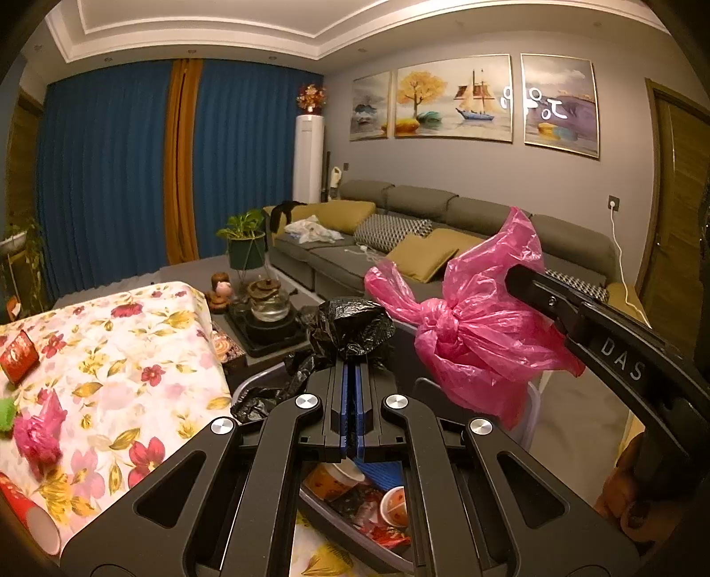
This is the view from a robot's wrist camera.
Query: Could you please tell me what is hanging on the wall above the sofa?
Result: Three framed pictures
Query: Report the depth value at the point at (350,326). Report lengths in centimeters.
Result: Roughly 10.6 cm from the viewpoint.
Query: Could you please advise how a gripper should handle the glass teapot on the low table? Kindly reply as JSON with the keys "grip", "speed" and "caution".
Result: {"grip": "gentle but secure", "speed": "slow", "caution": "keep it upright, as glass can break and it may hold liquid"}
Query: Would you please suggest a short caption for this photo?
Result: Tidying up the living room
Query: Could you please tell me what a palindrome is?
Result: A palindrome is a word or phrase that reads the same forwards and backwards, such as "level".
